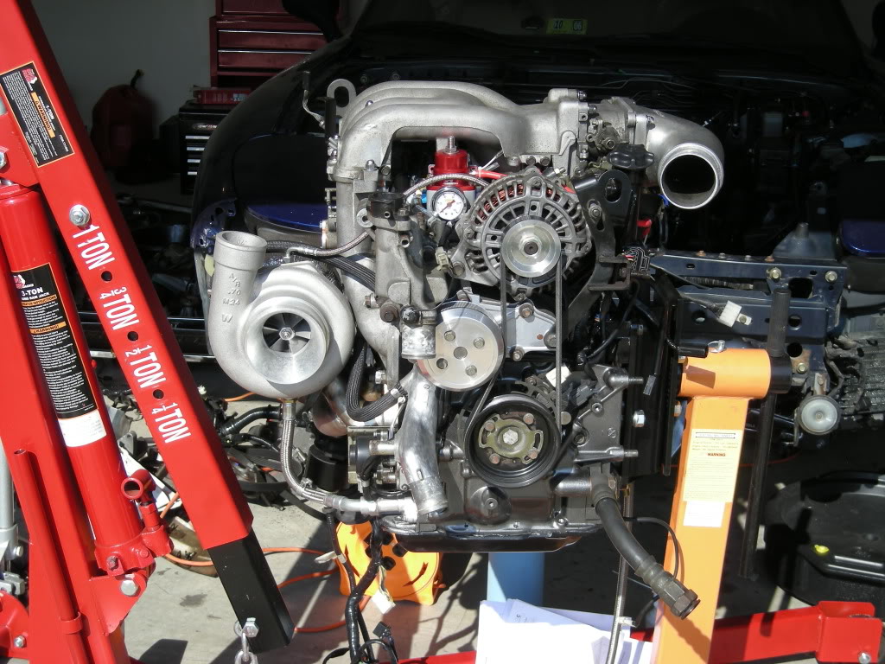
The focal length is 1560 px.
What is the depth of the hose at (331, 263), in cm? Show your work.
Edge pixels: (267, 255), (374, 277)
Real size ≈ 14.3 cm
Size in the image = √((374 - 267)² + (277 - 255)²) = 109 px
Depth = focal length × real size / size in the image = 1560 × 14.3 / 109 = 204.7 cm
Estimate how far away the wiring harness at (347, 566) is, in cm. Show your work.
Edge pixels: (329, 513), (351, 651)
Real size ≈ 18.6 cm
Size in the image = √((351 - 329)² + (651 - 513)²) = 140 px
Depth = focal length × real size / size in the image = 1560 × 18.6 / 140 = 207.3 cm
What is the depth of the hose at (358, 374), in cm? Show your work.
Edge pixels: (361, 344), (403, 395)
Real size ≈ 8.6 cm
Size in the image = √((403 - 361)² + (395 - 344)²) = 66 px
Depth = focal length × real size / size in the image = 1560 × 8.6 / 66 = 203.3 cm
